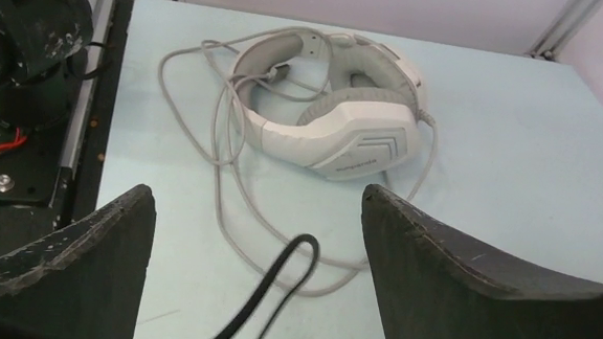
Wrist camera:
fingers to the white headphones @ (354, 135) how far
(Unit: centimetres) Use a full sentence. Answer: The separation between the fingertips and the white headphones @ (354, 135) measures 26.3 centimetres.
